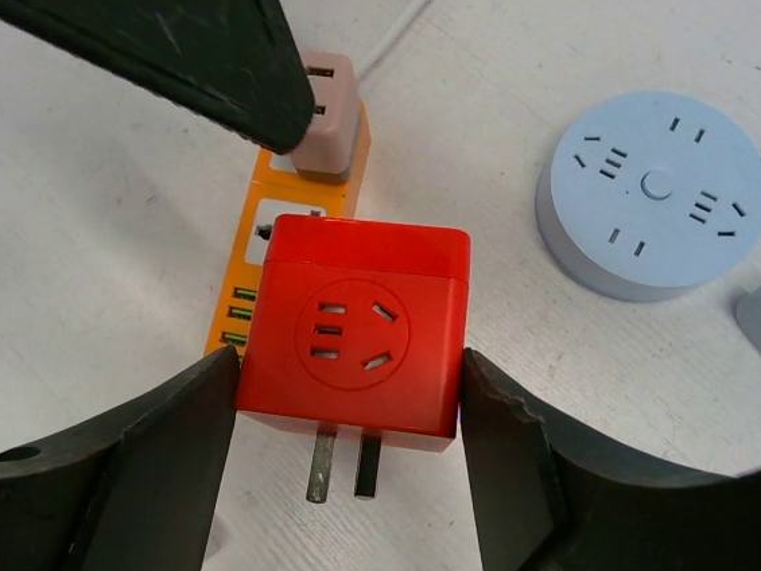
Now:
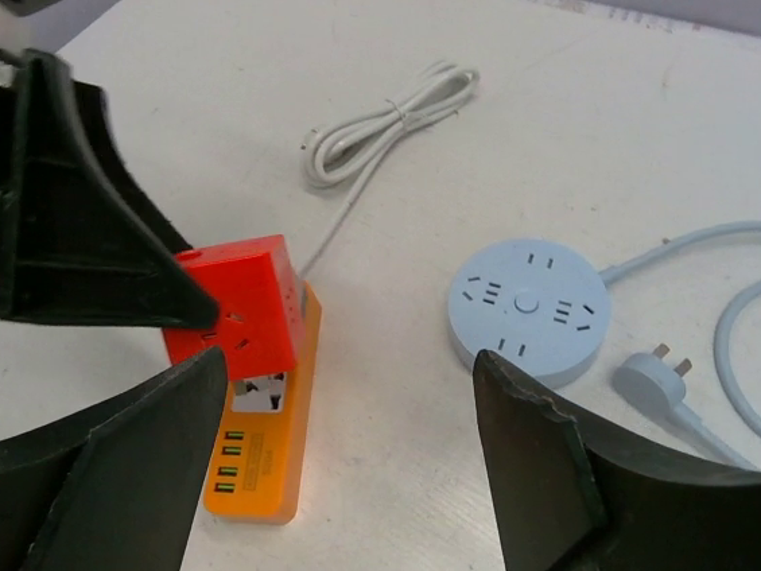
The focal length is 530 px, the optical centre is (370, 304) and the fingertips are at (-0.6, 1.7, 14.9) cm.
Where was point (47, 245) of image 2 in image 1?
out of view
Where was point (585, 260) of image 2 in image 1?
[748, 140]
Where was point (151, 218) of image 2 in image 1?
out of view
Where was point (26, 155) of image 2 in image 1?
out of view
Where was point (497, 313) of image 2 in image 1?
[616, 192]
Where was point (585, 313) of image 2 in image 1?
[732, 213]
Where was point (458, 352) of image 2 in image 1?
[545, 233]
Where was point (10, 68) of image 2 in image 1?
out of view
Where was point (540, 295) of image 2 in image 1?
[678, 178]
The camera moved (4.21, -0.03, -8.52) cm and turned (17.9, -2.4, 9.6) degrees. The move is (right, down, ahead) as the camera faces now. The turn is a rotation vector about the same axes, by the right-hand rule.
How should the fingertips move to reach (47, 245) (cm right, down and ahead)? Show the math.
In image 1: out of view, so can't triangulate
Depth ≈ 20.5 cm
Right of the camera ≈ -12.7 cm
Down from the camera ≈ -2.3 cm
Offset = (right, down, depth) − fingertips = (-12.7, -2.3, 20.5) − (-0.6, 1.7, 14.9) = (-12.1, -4.0, 5.6) cm
Between the fingers? no
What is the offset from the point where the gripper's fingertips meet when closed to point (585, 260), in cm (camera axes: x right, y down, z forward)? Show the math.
In image 1: (748, 140)
Lens distortion: small
Without the rotation = (748, 140) rotated by (-17.9, 2.4, -9.6) degrees = (739, 248)
Disparity in x = 739 − 585 = 154 px
Pixels from centre = 739 − 370 = 369 px
Depth = (focal length × move right − pixels from centre × move ahead) ÷ disparity = (530 × 4.21 − 369 × (-8.52)) ÷ 154 = (2231.3 − (-3143.88)) ÷ 154 = 5375.18 ÷ 154 = 34.9 cm
Right of the camera = (x − centre x) × depth ÷ focal length = (585 − 370) × 34.9 ÷ 530 = 14.2 cm
Down from the camera = (y − centre y) × depth ÷ focal length = (260 − 304) × 34.9 ÷ 530 = -2.9 cm
Offset = (right, down, depth) − fingertips = (14.2, -2.9, 34.9) − (-0.6, 1.7, 14.9) = (14.8, -4.6, 20.0) cm
Between the fingers? no
